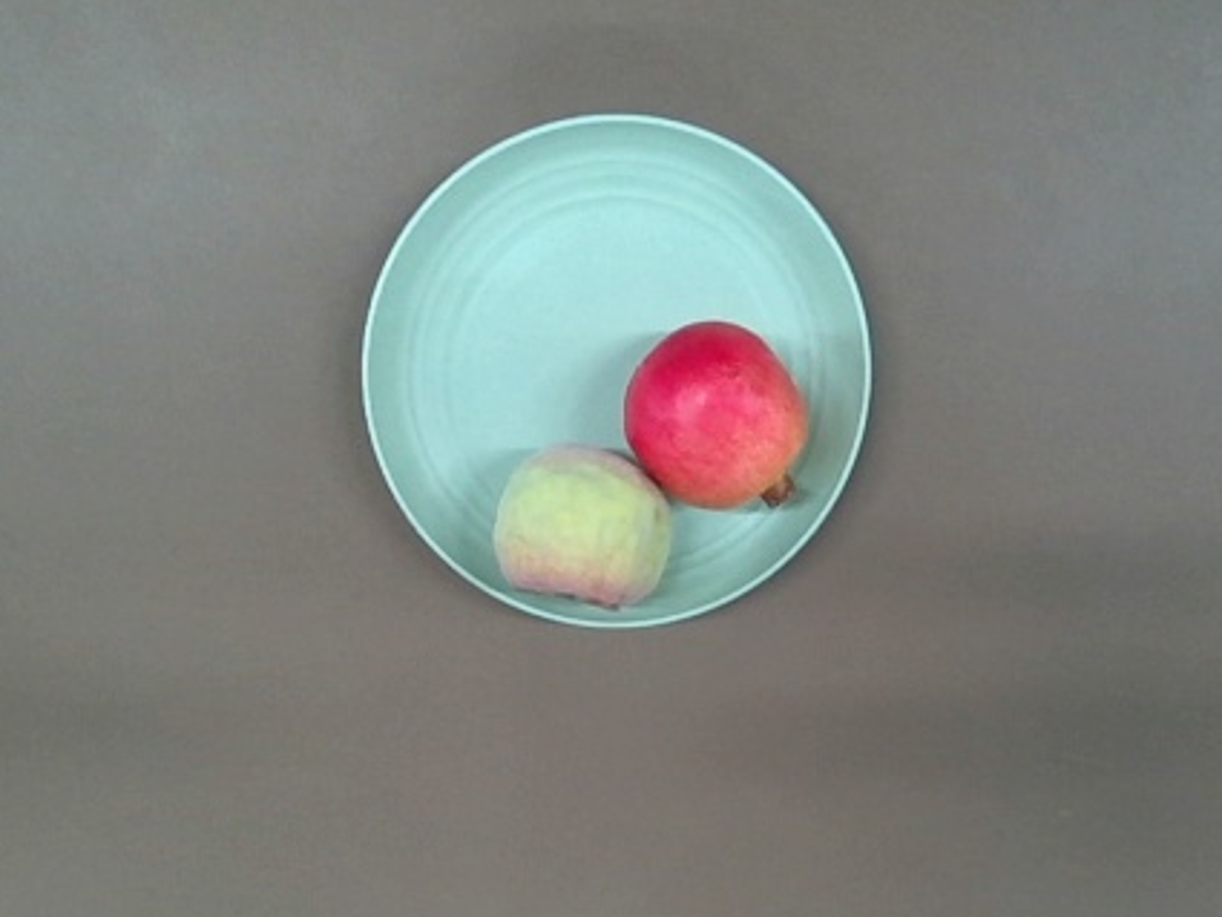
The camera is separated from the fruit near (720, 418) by 44.9 cm.
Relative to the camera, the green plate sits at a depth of 49.8 cm.
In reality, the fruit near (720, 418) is 7.5 cm wide.
